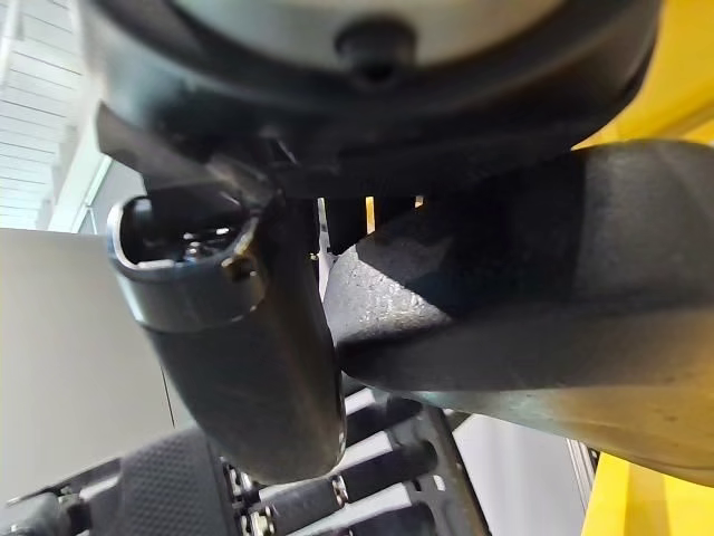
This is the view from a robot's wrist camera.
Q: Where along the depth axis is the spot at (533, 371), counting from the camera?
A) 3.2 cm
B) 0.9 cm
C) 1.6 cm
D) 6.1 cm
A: D
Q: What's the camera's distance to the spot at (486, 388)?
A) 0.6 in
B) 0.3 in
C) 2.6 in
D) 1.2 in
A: C
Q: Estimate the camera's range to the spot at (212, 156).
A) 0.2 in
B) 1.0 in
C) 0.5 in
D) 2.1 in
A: D
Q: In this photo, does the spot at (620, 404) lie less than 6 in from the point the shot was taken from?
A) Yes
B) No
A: A
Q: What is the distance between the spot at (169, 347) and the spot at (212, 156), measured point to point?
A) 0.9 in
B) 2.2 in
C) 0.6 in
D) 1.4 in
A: D
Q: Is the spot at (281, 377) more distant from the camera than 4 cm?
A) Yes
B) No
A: A
